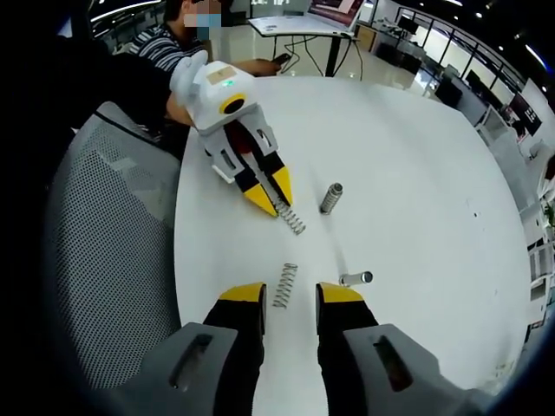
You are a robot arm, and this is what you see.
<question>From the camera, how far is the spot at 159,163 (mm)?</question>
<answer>Depth: 232 mm.</answer>
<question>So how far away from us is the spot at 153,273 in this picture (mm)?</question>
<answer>It's about 183 mm away.</answer>
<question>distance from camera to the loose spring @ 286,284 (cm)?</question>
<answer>About 19.5 cm from the camera.</answer>
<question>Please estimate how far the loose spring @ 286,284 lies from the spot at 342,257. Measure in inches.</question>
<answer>Best guess: 2.9 in.</answer>
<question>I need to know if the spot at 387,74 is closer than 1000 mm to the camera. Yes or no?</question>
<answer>no</answer>
